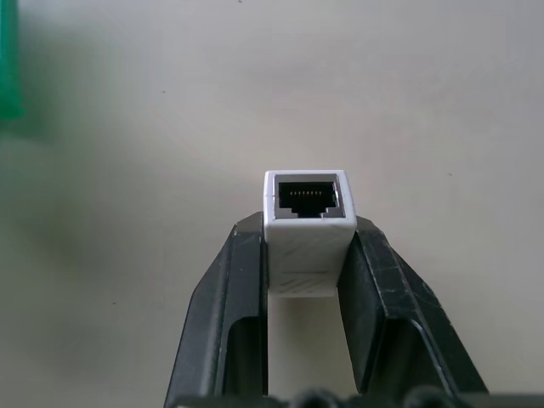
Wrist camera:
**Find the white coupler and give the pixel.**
<308, 228>

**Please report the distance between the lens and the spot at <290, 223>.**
7.4 cm or so.

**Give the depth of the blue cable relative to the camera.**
I'd need a view that shows the blue cable, and this one doesn't.

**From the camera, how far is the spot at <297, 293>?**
Around 9.0 cm.

